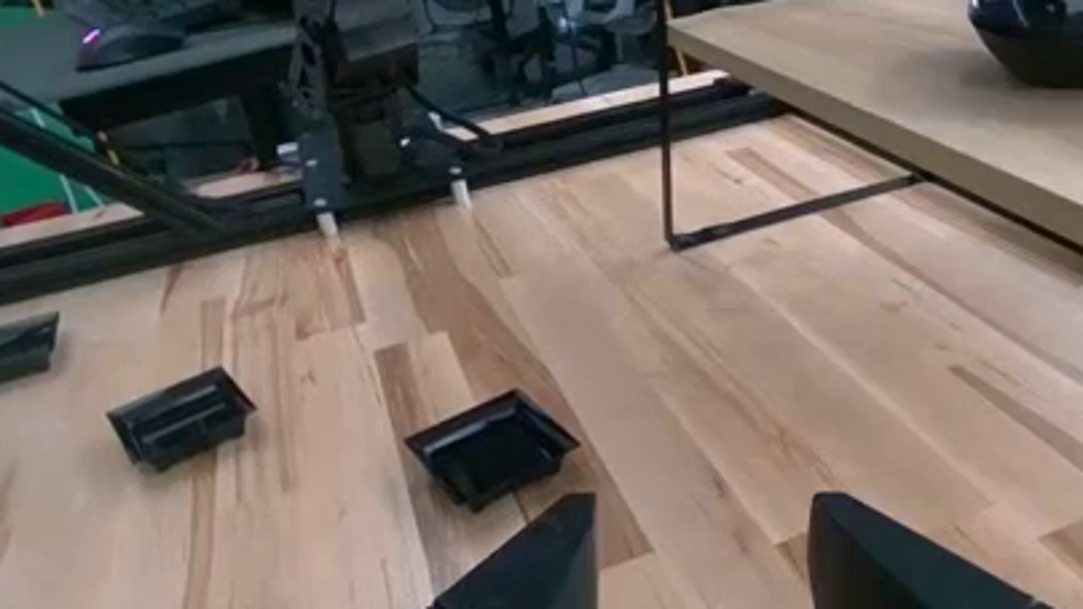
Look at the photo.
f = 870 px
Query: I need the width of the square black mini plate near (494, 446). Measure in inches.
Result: 2.3in
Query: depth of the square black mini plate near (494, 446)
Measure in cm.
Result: 40.4cm
